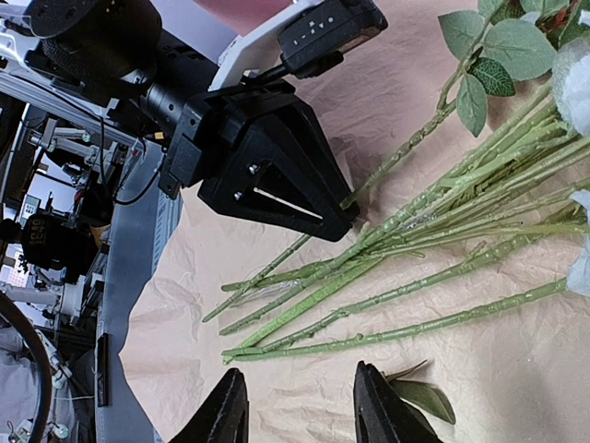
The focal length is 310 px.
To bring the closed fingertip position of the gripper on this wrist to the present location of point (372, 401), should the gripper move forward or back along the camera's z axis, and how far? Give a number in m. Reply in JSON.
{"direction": "back", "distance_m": 0.023}

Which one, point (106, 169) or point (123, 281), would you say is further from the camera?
point (106, 169)

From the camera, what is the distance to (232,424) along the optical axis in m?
0.07

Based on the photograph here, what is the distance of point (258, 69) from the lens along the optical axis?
161 millimetres

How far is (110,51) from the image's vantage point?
12.5 centimetres

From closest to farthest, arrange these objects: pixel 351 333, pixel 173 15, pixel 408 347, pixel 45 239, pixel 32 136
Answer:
pixel 408 347 < pixel 351 333 < pixel 173 15 < pixel 32 136 < pixel 45 239

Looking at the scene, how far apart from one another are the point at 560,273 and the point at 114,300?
2.321 ft

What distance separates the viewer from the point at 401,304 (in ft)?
0.51

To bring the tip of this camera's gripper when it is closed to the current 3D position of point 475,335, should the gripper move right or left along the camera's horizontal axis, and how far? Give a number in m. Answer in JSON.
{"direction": "right", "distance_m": 0.080}

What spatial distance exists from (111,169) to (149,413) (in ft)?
4.17

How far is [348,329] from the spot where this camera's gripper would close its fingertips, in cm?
8.7

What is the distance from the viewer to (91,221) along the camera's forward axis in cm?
293.0

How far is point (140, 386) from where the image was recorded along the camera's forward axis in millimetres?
272

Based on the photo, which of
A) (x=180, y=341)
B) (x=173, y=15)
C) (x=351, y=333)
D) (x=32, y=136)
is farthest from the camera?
(x=32, y=136)

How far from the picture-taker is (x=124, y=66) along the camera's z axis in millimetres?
142

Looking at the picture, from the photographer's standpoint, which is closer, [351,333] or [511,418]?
[511,418]

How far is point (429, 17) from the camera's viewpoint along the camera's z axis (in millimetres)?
194

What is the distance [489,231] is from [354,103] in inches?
5.41

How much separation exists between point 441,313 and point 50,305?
3.782 ft

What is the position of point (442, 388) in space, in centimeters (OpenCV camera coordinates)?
(6.8, 7.8, 12.1)

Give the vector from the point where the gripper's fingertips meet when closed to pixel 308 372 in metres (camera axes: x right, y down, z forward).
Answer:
(0.006, 0.044, 0.090)

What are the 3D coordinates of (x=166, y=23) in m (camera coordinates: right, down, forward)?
(-0.272, -0.409, 0.528)

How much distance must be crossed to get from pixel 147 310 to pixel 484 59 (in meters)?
0.38

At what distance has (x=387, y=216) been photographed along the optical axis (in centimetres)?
17.8

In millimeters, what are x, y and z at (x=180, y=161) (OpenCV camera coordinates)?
(-60, -30, 152)

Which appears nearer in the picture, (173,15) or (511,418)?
(511,418)

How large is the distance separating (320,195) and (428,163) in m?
0.07
